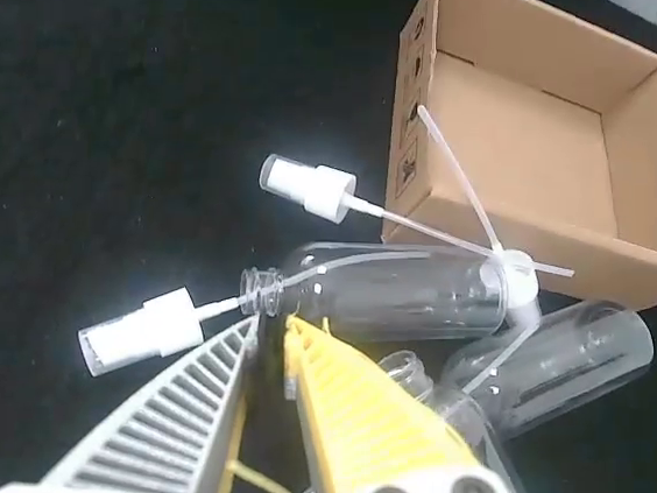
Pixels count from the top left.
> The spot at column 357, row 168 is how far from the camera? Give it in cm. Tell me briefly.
Looks like 28.1 cm.
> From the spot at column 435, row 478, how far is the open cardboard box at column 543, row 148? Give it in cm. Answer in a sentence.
I get 29.1 cm.
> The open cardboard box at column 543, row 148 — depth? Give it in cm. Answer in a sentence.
The depth is 32.7 cm.
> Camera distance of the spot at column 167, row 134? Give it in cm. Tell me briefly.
25.7 cm from the camera.
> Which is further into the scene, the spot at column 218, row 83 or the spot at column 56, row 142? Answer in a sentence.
I think the spot at column 218, row 83.
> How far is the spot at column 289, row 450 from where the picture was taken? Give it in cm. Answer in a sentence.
The spot at column 289, row 450 sits about 21.2 cm away.
